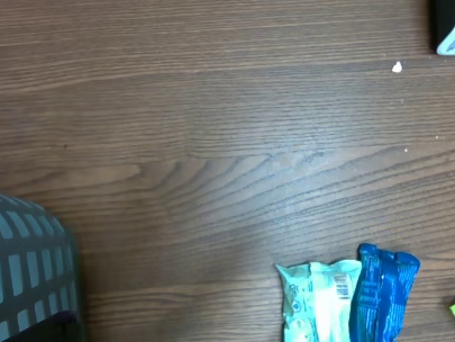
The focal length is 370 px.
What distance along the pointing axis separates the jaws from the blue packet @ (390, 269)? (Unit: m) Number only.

0.225

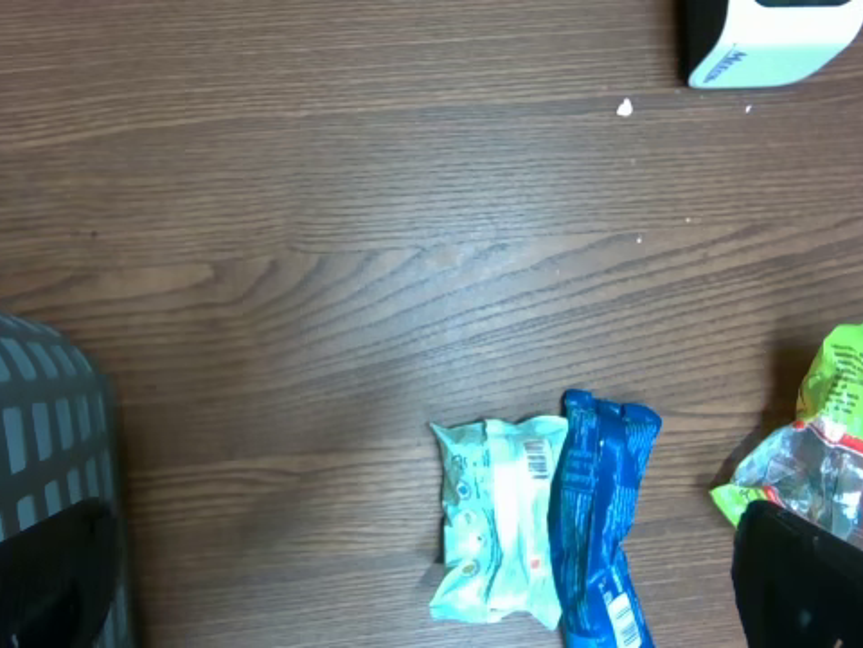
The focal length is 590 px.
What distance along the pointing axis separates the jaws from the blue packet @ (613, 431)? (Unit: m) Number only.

0.225

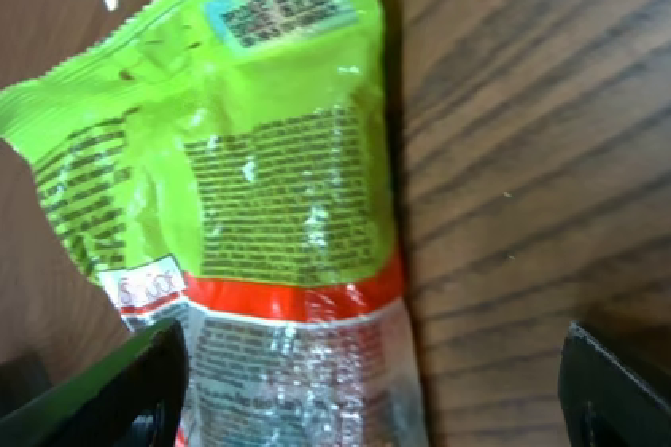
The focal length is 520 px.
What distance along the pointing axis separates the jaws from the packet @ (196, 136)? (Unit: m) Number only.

0.055

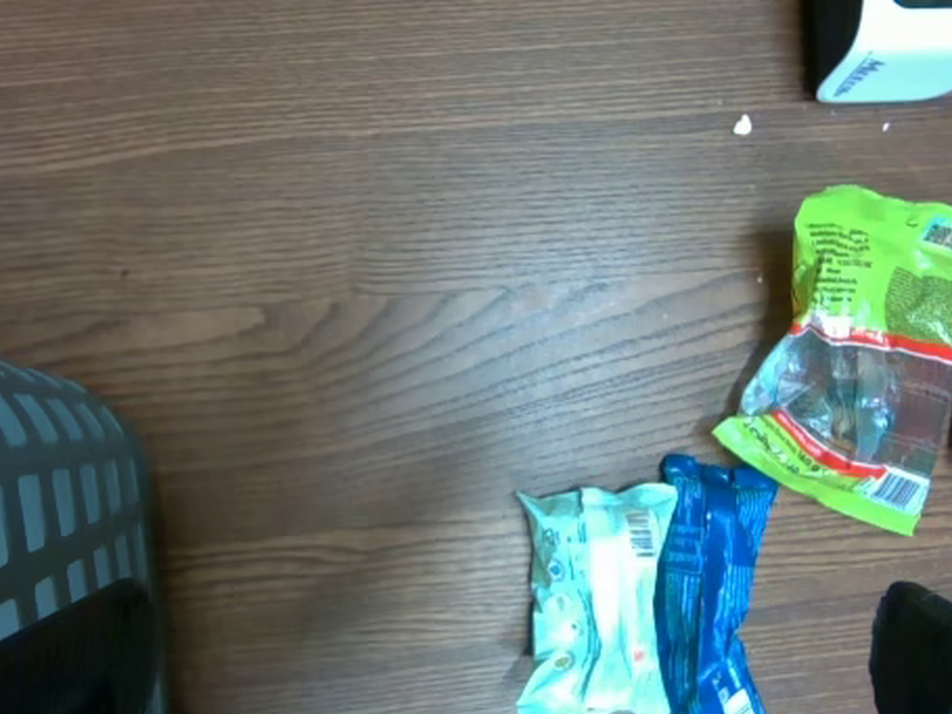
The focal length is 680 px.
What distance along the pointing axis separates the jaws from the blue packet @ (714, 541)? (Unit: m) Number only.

0.212

